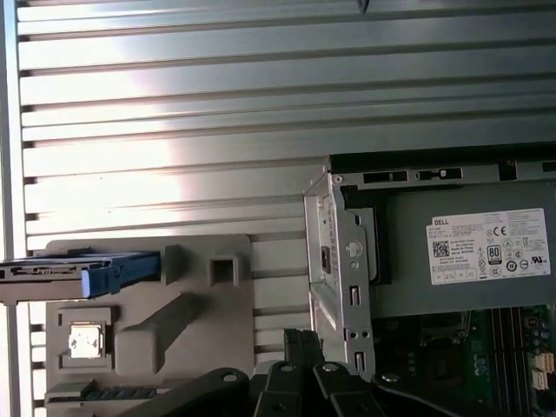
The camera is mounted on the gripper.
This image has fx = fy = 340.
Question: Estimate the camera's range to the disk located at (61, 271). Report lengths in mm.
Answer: The disk located at (61, 271) sits about 216 mm away.

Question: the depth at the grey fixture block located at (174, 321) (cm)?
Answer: The camera is 28.4 cm from the grey fixture block located at (174, 321).

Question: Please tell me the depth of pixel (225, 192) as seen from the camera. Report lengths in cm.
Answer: 37.5 cm or so.

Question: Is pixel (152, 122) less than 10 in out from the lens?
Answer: no

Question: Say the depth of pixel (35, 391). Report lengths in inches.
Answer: Close to 14.3 in.

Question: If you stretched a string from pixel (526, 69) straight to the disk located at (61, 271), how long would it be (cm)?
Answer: Estimated: 49.5 cm.

